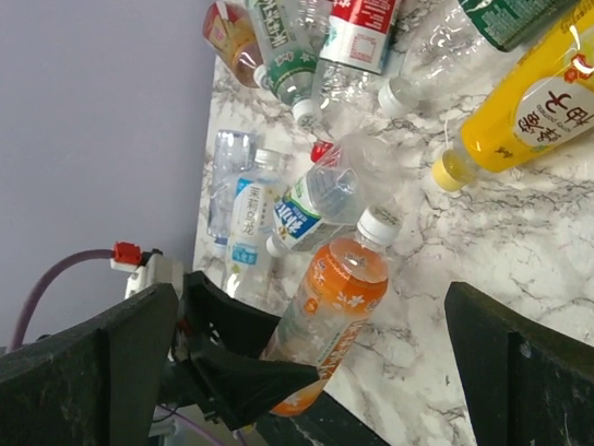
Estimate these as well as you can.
Prompt: distance camera pixel (200, 149)
Roughly is fine. Reply in plain English.
Response: The estimated depth of pixel (200, 149) from the camera is 90cm.

Prompt: How far back from the lens is pixel (142, 399)? Roughly is fine. Reply in plain English.
Response: In camera coordinates, pixel (142, 399) has a depth of 12cm.

Prompt: Is pixel (489, 244) more remote from the camera than pixel (46, 439)? True or false?
Response: True.

Prompt: Give me the depth of pixel (68, 188). Roughly is fine. Reply in plain English.
Response: Seen from the camera, pixel (68, 188) lies at a depth of 79cm.

Prompt: Can you tell if pixel (58, 199) is closer to the camera than pixel (484, 337)? True or false?
Response: False.

